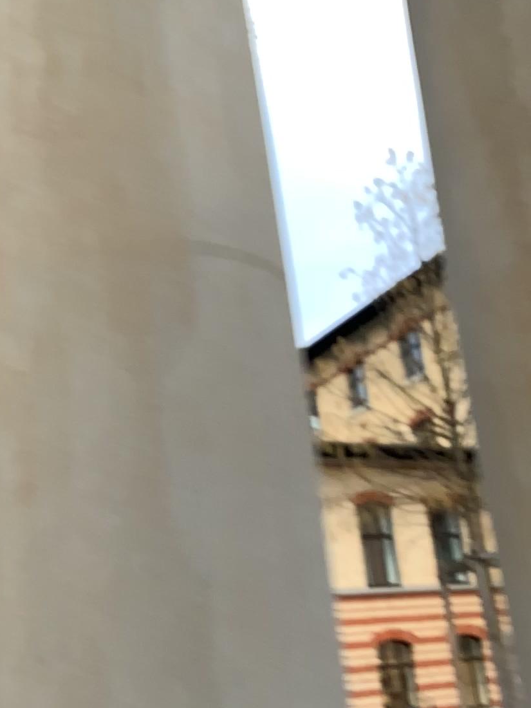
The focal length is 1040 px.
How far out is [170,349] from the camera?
92 cm

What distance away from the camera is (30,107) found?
39.6 inches

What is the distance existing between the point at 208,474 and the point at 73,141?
1.13ft

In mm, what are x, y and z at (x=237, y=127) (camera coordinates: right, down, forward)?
(-28, -231, 1060)

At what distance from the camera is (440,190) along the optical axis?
154 cm

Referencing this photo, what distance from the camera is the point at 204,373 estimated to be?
92 cm

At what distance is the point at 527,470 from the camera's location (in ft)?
4.41

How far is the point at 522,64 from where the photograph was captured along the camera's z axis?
4.84 feet

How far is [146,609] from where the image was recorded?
0.83 metres

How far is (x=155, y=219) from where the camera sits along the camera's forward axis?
3.16 feet

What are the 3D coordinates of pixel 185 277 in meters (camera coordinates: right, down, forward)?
(-0.07, -0.07, 0.95)

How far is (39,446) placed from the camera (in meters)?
0.88

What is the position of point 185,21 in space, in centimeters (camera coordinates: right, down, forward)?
(-8, -34, 107)
